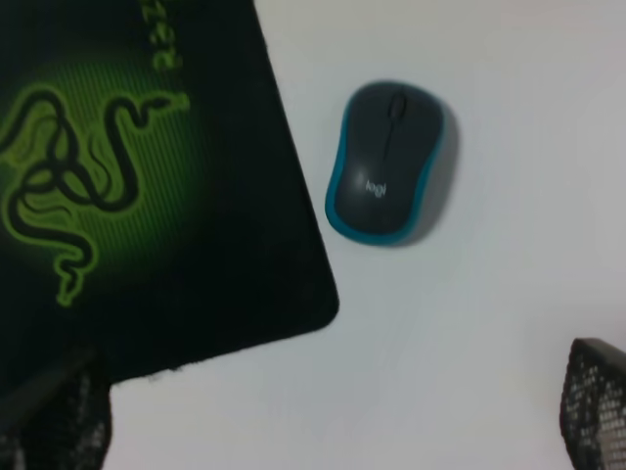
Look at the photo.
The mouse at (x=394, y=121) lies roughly 8.9 inches from the fingertips.
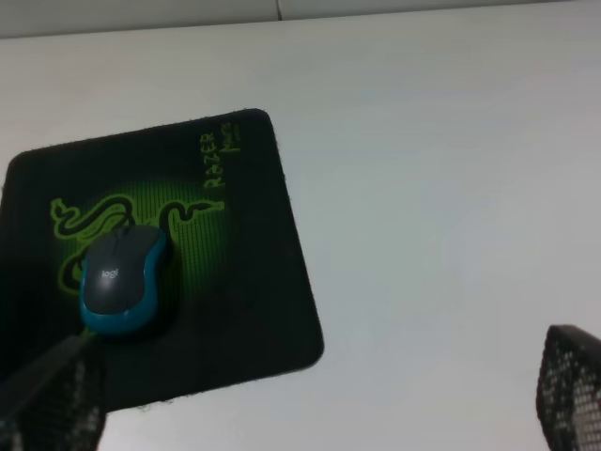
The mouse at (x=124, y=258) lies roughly 12.3 inches from the fingertips.
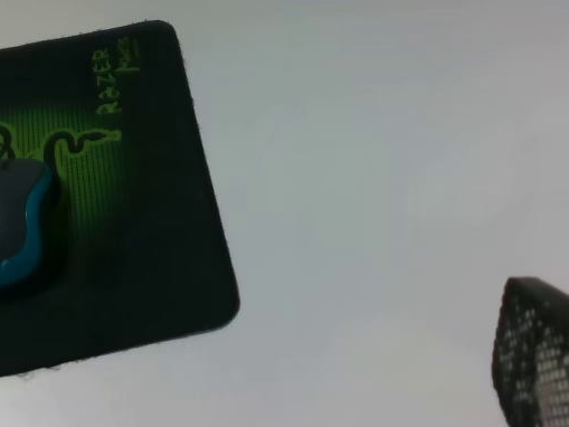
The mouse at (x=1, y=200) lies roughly 12.3 inches from the fingertips.
